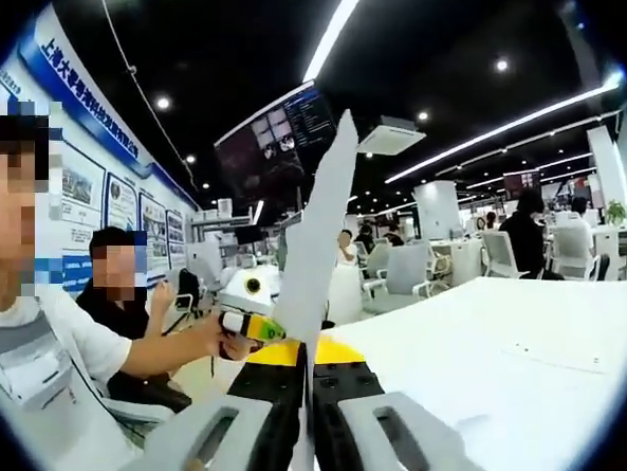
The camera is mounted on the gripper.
What's the range from the camera to pixel x=159, y=236? In m, please. Just the number.
2.66
Find the distance between pixel x=413, y=258 and pixel x=384, y=147. In m, please. Just the number.
2.19
Looking at this photo, what's the depth of pixel x=384, y=147? In m, please. Just the number.
3.41
